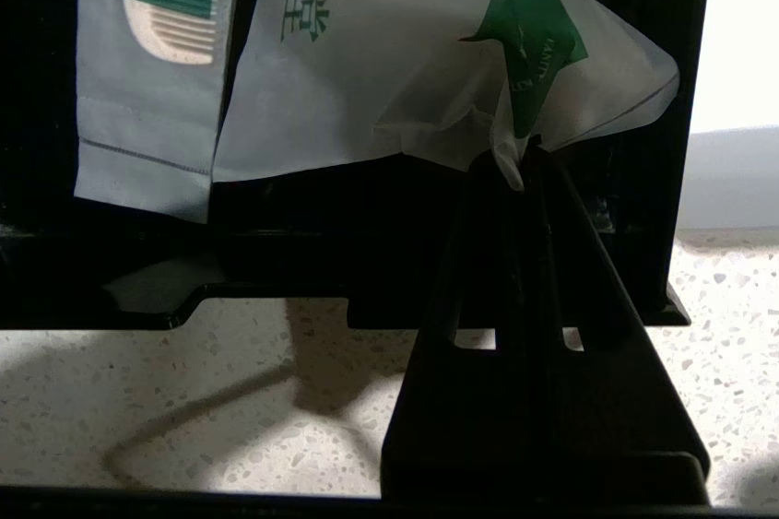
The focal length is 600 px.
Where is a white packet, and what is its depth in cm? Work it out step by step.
Pixel: (372, 79)
Endpoints: (254, 10), (668, 104)
Size in pixels = sqrt((668 - 254)^2 + (104 - 10)^2) = 425 px
True size: about 10.2 cm
Distance = focal length * true size / size in pixels = 600 * 10.2 / 425 = 14.4 cm
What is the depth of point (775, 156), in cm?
18.8
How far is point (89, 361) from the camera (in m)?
0.21
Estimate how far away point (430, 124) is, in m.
0.15
